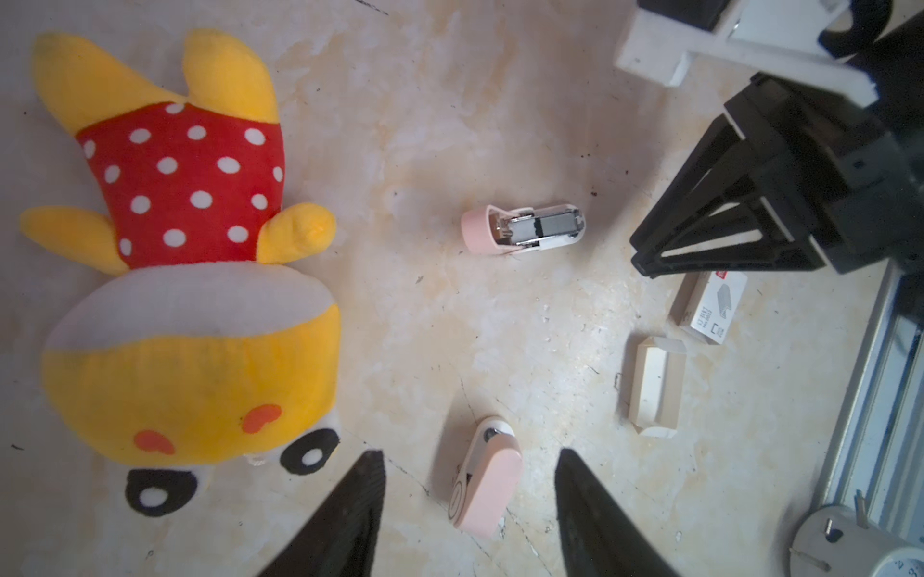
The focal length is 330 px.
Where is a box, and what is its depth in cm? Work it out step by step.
Position in the image: (720, 287)
Edge pixels: (692, 295), (734, 311)
Span in the image = √((734 − 692)² + (311 − 295)²) = 45 px
Physical span ≈ 3.2 cm
Distance = focal length × physical span ÷ span in the image = 330 × 3.2 ÷ 45 = 23.5 cm
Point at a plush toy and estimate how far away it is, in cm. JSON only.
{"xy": [190, 361], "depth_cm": 13.3}
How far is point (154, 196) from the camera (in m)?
0.15
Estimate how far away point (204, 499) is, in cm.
20.5
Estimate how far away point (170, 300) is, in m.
0.14
